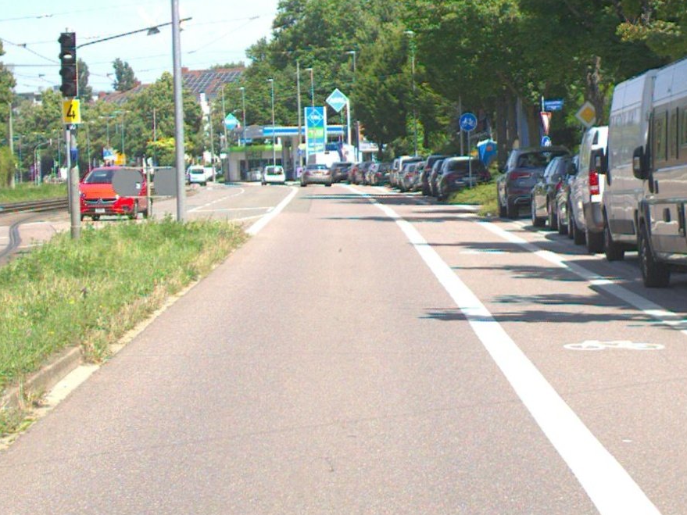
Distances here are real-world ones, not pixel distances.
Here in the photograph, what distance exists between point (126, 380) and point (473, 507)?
7.01 meters

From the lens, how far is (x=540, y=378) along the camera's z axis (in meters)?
18.5

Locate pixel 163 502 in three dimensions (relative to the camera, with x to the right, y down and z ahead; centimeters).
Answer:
(-80, 109, 1199)

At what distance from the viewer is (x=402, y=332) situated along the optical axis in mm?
23239

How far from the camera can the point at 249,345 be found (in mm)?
21788

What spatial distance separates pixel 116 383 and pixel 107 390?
1.46ft

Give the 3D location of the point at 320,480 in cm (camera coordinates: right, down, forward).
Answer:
(-11, 106, 1282)

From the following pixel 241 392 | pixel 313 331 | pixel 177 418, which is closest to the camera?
pixel 177 418

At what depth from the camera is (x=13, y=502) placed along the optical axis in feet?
39.6

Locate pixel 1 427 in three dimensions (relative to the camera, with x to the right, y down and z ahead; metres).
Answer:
(-1.84, 0.91, 14.40)

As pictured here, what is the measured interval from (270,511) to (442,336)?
11174 millimetres

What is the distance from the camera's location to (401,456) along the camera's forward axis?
13794 millimetres

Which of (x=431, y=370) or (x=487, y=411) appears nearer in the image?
(x=487, y=411)

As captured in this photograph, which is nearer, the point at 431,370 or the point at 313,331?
the point at 431,370

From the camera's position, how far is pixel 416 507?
38.9 feet

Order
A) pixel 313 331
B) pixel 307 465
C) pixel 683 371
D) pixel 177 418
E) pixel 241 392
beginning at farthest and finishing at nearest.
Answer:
pixel 313 331 > pixel 683 371 > pixel 241 392 > pixel 177 418 > pixel 307 465

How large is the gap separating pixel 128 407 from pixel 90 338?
3698 mm

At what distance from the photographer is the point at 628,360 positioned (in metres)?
20.0

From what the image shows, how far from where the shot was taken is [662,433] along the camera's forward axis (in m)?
14.9

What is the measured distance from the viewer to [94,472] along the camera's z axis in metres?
13.2

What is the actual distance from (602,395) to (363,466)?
418 cm

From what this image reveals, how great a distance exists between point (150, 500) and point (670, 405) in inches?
209

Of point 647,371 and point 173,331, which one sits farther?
point 173,331
